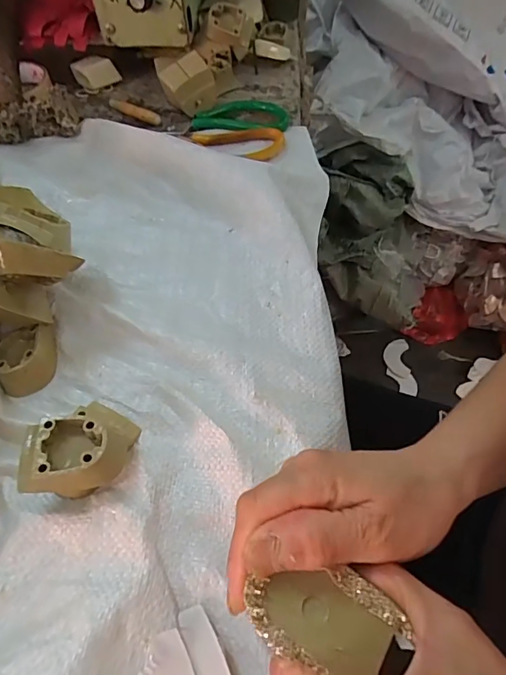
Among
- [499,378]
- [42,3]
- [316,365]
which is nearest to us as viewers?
[499,378]

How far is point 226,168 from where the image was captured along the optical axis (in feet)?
1.346

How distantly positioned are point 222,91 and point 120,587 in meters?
0.517

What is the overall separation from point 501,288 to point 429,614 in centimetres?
103.0

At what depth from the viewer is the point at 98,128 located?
47.5 centimetres

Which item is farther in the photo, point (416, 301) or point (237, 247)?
point (416, 301)

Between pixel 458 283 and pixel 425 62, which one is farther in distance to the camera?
pixel 458 283

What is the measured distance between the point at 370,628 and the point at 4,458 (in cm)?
23.4

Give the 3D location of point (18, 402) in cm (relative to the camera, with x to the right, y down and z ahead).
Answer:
(-16.0, 4.4, 31.7)

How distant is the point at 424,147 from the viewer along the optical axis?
3.179 feet

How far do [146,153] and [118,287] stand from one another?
154 millimetres

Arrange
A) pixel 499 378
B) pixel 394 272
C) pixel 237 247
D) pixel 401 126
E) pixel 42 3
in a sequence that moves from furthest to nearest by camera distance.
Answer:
pixel 394 272 > pixel 401 126 > pixel 42 3 > pixel 237 247 > pixel 499 378

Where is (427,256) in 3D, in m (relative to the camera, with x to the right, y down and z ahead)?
(0.410, -0.190, 1.091)

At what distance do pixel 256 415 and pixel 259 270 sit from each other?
13.0cm

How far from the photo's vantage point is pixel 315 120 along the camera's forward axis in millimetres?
866

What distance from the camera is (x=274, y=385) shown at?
1.026 feet

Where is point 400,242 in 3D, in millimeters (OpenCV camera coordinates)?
(344, -222, 1084)

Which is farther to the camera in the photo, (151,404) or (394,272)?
(394,272)

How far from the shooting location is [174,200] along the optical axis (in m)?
0.423

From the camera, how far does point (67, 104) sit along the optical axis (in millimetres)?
492

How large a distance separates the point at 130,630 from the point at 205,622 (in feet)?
0.121

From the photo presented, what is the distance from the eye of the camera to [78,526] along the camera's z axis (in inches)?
10.30

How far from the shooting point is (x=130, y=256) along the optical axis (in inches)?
15.62
